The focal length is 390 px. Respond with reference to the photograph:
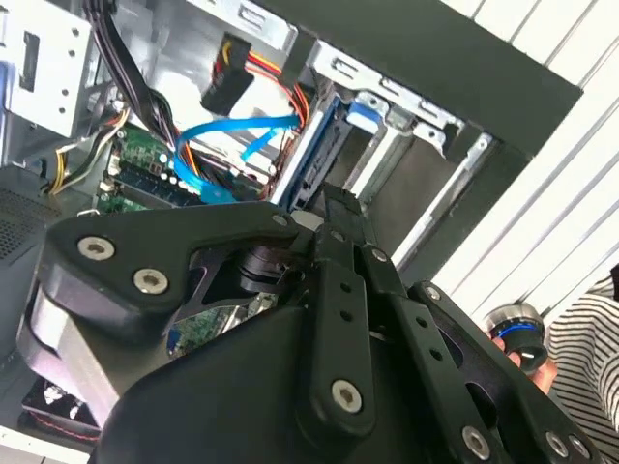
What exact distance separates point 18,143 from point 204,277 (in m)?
0.200

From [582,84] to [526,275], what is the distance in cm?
20.7

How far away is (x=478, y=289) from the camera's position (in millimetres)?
448

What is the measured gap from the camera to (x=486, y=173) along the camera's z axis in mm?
194

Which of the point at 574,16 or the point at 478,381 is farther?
the point at 574,16

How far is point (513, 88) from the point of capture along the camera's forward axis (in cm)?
17.4

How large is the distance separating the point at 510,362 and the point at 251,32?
0.163 meters

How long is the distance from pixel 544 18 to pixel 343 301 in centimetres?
35.4

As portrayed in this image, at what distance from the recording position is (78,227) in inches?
2.89

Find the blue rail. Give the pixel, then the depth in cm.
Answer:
(322,139), 21.6 cm

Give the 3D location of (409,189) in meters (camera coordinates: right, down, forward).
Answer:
(0.080, -0.032, 0.302)

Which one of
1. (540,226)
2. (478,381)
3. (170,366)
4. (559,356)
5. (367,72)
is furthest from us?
(559,356)

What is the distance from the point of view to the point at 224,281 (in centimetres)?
10.8

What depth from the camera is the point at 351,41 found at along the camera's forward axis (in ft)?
0.547

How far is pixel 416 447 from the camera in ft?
0.225

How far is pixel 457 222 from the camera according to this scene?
0.682 feet

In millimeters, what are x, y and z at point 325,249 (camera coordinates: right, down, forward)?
(5, 6, 111)

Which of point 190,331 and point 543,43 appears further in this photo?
point 190,331
